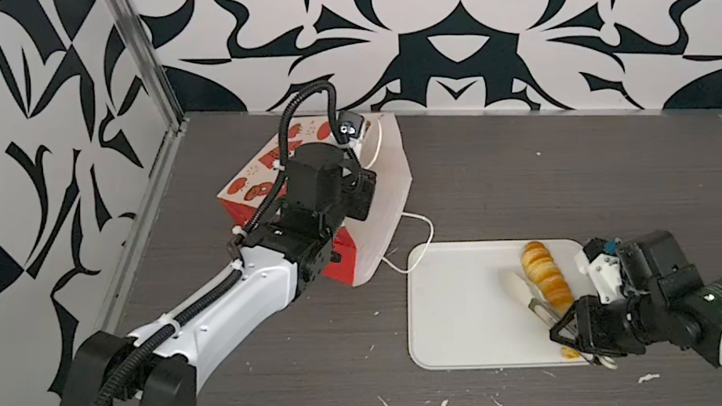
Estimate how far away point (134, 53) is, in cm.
111.5
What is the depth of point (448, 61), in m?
1.173
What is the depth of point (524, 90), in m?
1.243
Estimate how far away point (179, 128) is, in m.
1.243
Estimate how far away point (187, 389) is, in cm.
45.0
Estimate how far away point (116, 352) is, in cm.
46.7
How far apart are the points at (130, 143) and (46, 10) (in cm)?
30.5
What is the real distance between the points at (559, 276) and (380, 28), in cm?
56.1
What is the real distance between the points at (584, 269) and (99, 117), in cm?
83.8
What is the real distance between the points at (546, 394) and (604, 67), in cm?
65.4
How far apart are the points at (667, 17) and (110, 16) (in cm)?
101.6
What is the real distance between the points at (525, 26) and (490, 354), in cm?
60.3
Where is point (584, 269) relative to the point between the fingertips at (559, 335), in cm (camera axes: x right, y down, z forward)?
2.7, -9.5, -2.8
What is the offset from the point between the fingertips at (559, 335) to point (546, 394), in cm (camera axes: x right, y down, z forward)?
-0.7, 10.4, 5.9
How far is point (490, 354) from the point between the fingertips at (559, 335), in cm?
13.0
